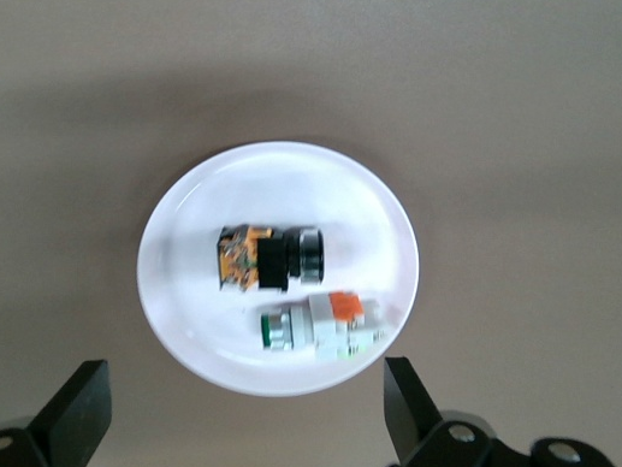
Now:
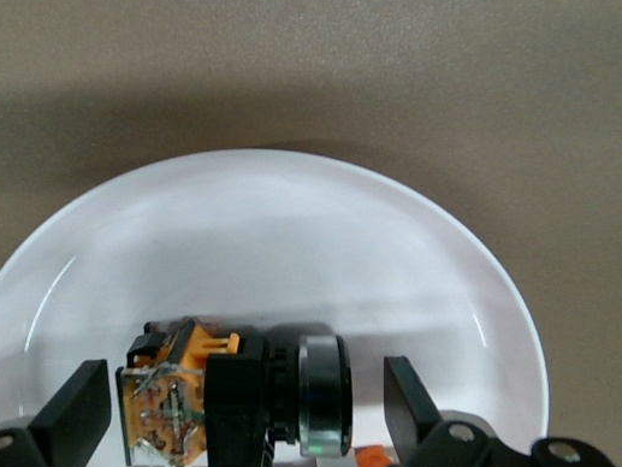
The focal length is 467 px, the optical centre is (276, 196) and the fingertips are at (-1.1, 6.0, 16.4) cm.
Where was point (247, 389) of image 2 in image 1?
[276, 250]
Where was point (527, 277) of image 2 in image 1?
[412, 202]
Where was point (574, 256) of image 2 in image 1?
[435, 191]
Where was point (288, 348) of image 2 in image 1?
[294, 235]
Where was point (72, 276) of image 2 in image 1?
[189, 203]
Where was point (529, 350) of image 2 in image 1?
[409, 236]
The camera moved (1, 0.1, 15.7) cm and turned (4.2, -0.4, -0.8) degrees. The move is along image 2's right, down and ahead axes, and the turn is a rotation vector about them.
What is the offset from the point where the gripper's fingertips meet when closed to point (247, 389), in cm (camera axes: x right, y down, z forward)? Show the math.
Match in image 1: (276, 250)
Lens distortion: small
Corrected for the turn = (276, 250) rotated by (-4.2, 0.4, 0.8) degrees = (278, 285)
Shift in y = 285 - 389 = -104 px
Pixels from centre = 285 - 196 = 89 px
Depth = (focal length * move down - pixels from centre * move ahead) / shift = (467 * 0.1 - 89 * 15.7) / (-104) = (46.7 - 1397.3) / (-104) = -1350.6 / (-104) = 13.0 cm
Right of the camera = (x - centre x) * depth / focal length = (247 - 276) * 13.0 / 467 = -0.8 cm
Down from the camera = (y - centre y) * depth / focal length = (389 - 196) * 13.0 / 467 = 5.4 cm
From the fingertips = (right, down, depth) - fingertips = (-0.8, 5.4, 13.0) - (-1.1, 6.0, 16.4) = (0.3, -0.6, -3.4) cm
Between the fingers? maybe
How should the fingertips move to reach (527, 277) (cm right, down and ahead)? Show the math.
Match in image 1: (412, 202)
Lens distortion: small
Corrected for the turn = (412, 202) rotated by (-4.2, 0.4, 0.8) degrees = (416, 238)
Shift in x = 416 - 527 = -111 px
Pixels from centre = 416 - 276 = 140 px
Depth = (focal length * move right - pixels from centre * move ahead) / shift = (467 * 1 - 140 * 15.7) / (-111) = (467 - 2198) / (-111) = -1731 / (-111) = 15.6 cm
Right of the camera = (x - centre x) * depth / focal length = (527 - 276) * 15.6 / 467 = 8.4 cm
Down from the camera = (y - centre y) * depth / focal length = (277 - 196) * 15.6 / 467 = 2.7 cm
From the fingertips = (right, down, depth) - fingertips = (8.4, 2.7, 15.6) - (-1.1, 6.0, 16.4) = (9.5, -3.3, -0.8) cm
Between the fingers? no
